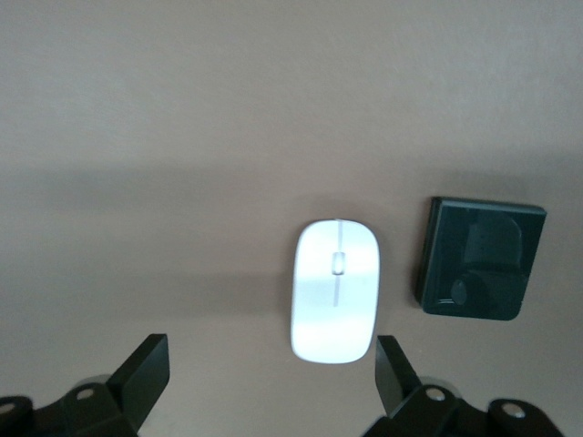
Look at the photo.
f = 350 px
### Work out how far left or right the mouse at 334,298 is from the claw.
Right: 38 mm.

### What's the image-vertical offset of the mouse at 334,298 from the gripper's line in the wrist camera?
Up: 3 mm.

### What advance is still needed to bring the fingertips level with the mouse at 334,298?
Roughly 79 mm.

